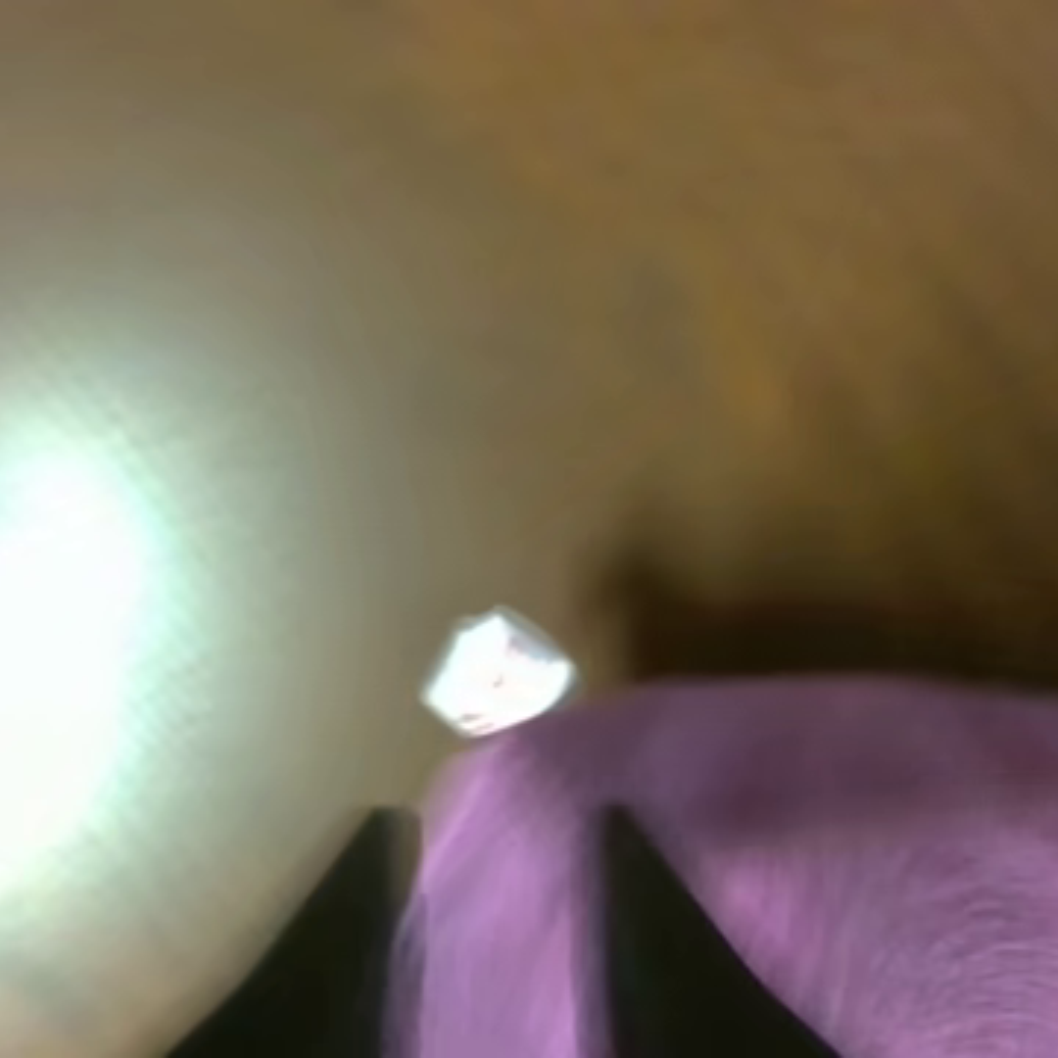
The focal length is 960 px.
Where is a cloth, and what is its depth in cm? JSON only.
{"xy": [965, 883], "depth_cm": 17.7}
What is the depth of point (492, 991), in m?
0.185
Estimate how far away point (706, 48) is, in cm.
17.4
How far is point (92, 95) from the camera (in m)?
0.182
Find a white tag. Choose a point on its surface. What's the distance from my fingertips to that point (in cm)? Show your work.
Where the fingertips would meet: pixel (483, 875), depth ≈ 9.5 cm
White tag: pixel (498, 671), depth ≈ 18.9 cm
Forward = object depth − fingertip depth = 18.9 − 9.5 = 9.4 cm
Right of the fingertips ≈ 0.3 cm
Down from the fingertips ≈ -0.6 cm
Distance = √(forward² + right² + down²) = √(9.4² + 0.3² + (-0.6)²) = 9.4 cm
